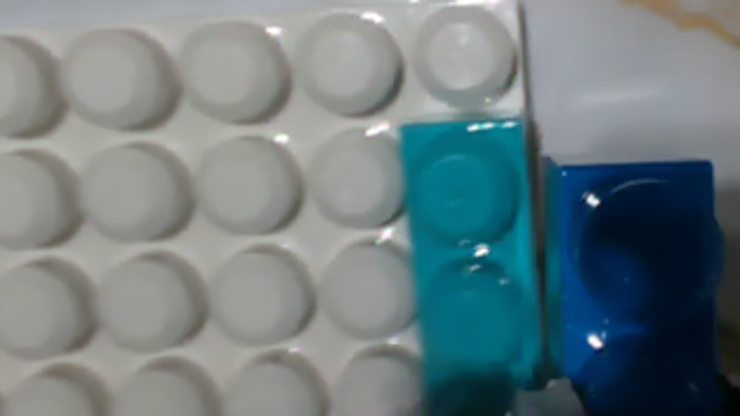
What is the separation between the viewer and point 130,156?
0.297 m

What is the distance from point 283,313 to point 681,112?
13.1cm

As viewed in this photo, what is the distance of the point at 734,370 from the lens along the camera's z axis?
12.48 inches

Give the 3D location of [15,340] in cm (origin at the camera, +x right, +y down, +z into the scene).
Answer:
(-9.9, 3.7, 30.6)

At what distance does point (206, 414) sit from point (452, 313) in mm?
93

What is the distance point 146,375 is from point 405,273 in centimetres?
8.1

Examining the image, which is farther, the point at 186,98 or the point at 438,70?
the point at 186,98

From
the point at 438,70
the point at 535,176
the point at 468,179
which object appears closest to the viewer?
the point at 468,179

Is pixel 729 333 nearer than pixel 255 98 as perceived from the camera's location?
No

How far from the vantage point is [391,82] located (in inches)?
11.08

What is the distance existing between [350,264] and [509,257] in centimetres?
5.5

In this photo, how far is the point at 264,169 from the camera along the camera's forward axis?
289mm

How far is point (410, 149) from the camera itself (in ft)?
0.840

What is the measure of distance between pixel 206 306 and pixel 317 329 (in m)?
0.033

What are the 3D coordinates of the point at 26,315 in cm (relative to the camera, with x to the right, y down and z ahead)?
(-9.6, 3.0, 30.6)

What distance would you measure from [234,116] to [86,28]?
0.182 ft

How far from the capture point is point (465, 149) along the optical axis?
24.2cm

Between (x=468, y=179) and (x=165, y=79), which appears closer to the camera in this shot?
(x=468, y=179)

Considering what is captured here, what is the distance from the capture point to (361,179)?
0.933ft

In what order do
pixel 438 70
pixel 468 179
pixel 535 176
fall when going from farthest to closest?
pixel 535 176
pixel 438 70
pixel 468 179

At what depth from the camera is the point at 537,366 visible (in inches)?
9.92

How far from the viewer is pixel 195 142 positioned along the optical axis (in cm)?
30.4

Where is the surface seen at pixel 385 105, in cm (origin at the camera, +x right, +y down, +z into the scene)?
(0.4, -2.9, 29.0)
